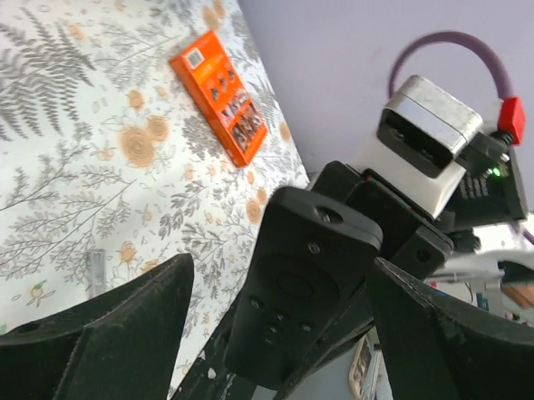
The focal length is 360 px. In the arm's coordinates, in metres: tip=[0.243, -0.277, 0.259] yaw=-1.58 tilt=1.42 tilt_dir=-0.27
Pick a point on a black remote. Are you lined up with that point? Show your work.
Black remote: at (317, 248)
Spot straight below the gripper: (4, 306)
Offset right in the image ≈ -0.024 m (measured in the arm's xy plane; from this camera angle, the point appears right of the landing spot)
Offset up in the image ≈ -0.005 m (measured in the arm's xy plane; from this camera angle, the point appears above the landing spot)
Image right, in the arm's axes = (cos(yaw), sin(yaw)) = (cos(-1.58), sin(-1.58)) = (-0.009, -1.000)
Image up, in the arm's axes = (-sin(yaw), cos(yaw)) = (1.000, -0.009)
Move = offset right × image right + offset up × image up = -0.024 × (-0.009, -1.000) + (-0.005) × (1.000, -0.009) = (-0.005, 0.024) m
Goal = tip + move = (0.243, -0.277) + (-0.005, 0.024) = (0.238, -0.253) m
Distance to move = √((-0.005)² + 0.024²) = 0.025 m
Lined up (within 0.02 m)? 0.025 ≥ 0.02, so no
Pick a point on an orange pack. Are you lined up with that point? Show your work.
Orange pack: at (204, 68)
Spot straight below the gripper: (4, 306)
Offset right in the image ≈ 0.130 m
Offset up in the image ≈ 0.328 m
Image right, in the arm's axes = (cos(yaw), sin(yaw)) = (cos(-1.58), sin(-1.58)) = (-0.009, -1.000)
Image up, in the arm's axes = (-sin(yaw), cos(yaw)) = (1.000, -0.009)
Move = offset right × image right + offset up × image up = 0.130 × (-0.009, -1.000) + 0.328 × (1.000, -0.009) = (0.327, -0.133) m
Goal = tip + move = (0.243, -0.277) + (0.327, -0.133) = (0.570, -0.410) m
Distance to move = √(0.327² + (-0.133)²) = 0.353 m
Lined up (within 0.02 m)? 0.353 ≥ 0.02, so no
